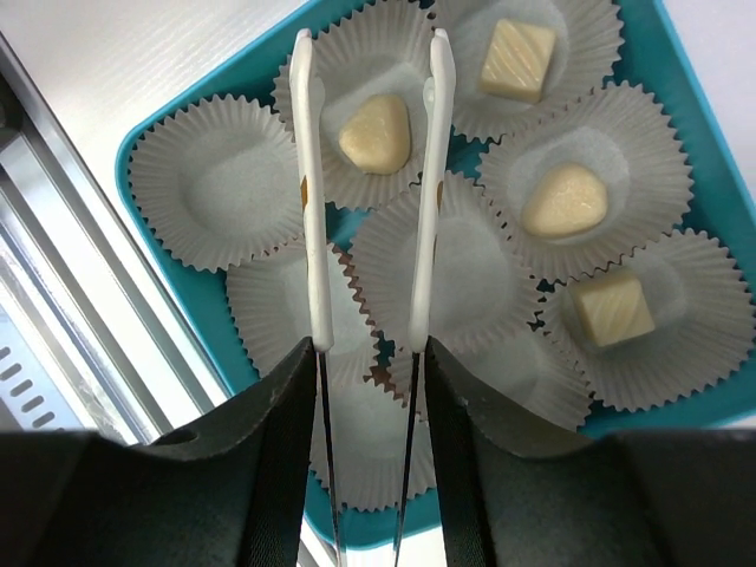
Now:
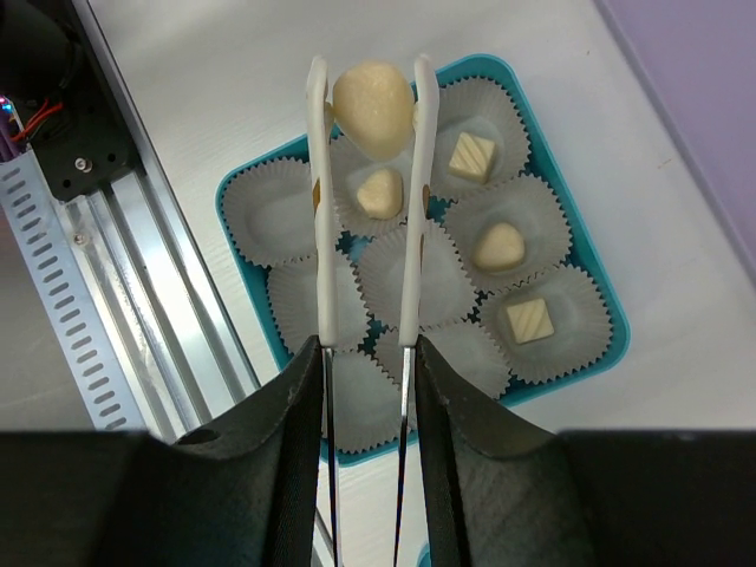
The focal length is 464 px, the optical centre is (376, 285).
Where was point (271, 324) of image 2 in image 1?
[236, 348]
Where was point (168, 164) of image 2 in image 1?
[66, 120]
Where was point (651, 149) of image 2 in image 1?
out of view
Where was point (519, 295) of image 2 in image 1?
[600, 278]
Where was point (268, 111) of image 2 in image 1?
[194, 18]
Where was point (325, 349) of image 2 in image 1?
on the gripper
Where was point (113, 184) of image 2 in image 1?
[1, 157]
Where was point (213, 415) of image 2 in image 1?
hidden
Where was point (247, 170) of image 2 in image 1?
[159, 123]
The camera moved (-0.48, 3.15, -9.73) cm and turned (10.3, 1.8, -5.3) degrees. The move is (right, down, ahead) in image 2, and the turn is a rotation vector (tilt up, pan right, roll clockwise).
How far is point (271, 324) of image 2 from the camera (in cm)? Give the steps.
Match in image 1: (236, 348)
Lens distortion: small
With the camera's turn undone = (236, 348) rotated by (-10.3, -1.8, 5.3) degrees = (205, 422)
Disparity in y = 422 − 324 = 98 px
Pixels from centre = 422 − 285 = 137 px
Depth = (focal length × move down − pixels from centre × move ahead) / disparity = (464 × 3.15 − 137 × (-9.73)) / 98 = (1461.6 − (-1333.01)) / 98 = 2794.61 / 98 = 28.5 cm
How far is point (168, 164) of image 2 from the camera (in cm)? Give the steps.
Match in image 1: (66, 120)
Lens distortion: small
With the camera's turn undone = (66, 120) rotated by (-10.3, -1.8, 5.3) degrees = (74, 180)
Disparity in x = 74 − 168 = -94 px
Pixels from centre = 74 − 376 = -302 px
Depth = (focal length × move right − pixels from centre × move ahead) / disparity = (464 × (-0.48) − (-302) × (-9.73)) / (-94) = (-222.72 − 2938.46) / (-94) = -3161.18 / (-94) = 33.6 cm
